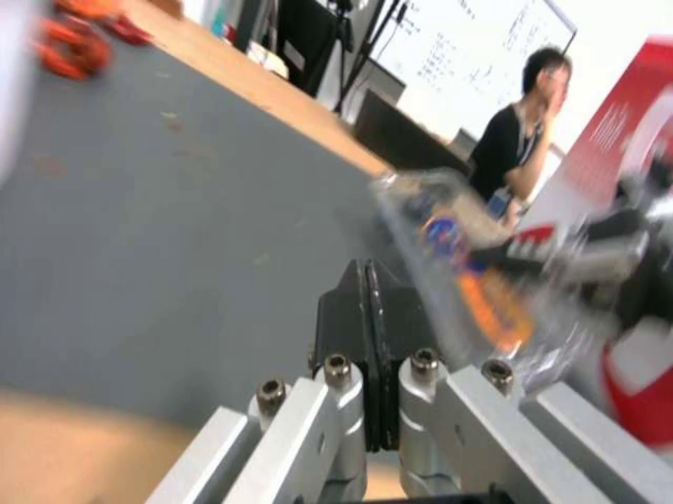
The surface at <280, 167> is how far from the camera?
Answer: I'd say 386 millimeters.
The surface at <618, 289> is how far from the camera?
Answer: I'd say 239 millimeters.
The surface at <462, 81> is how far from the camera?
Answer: I'd say 2786 millimeters.
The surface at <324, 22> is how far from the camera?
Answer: I'd say 2228 millimeters.
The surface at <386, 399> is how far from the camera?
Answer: I'd say 93 millimeters.
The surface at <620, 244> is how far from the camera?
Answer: I'd say 223 millimeters.
